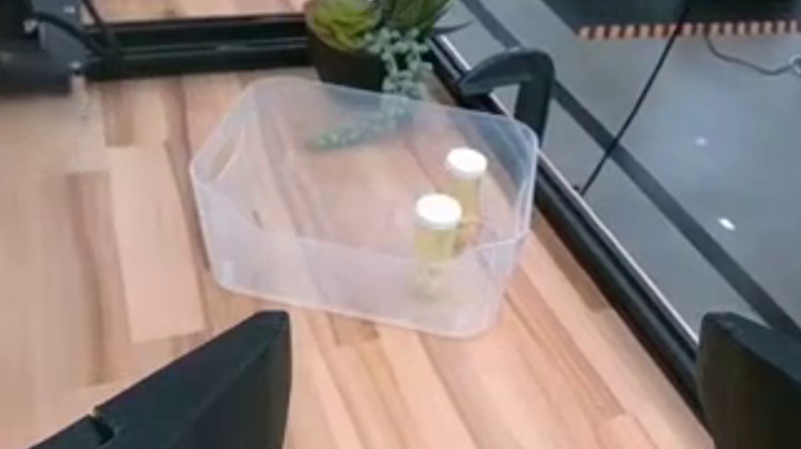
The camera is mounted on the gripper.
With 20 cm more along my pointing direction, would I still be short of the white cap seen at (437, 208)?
yes
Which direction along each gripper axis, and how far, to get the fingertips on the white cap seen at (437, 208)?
0.6 cm left, 11.7 cm down, 35.5 cm forward
